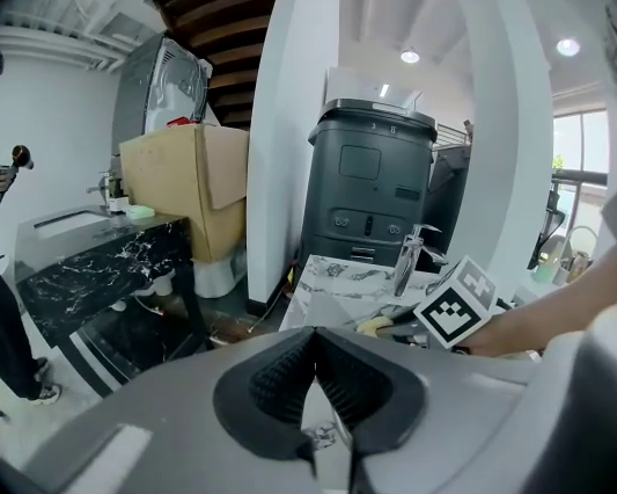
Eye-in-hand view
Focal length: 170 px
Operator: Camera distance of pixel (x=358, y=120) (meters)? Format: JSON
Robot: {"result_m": 0.579}
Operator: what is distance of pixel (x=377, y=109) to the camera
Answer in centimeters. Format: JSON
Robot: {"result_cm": 50.7}
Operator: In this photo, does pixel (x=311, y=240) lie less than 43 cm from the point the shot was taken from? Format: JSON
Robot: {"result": false}
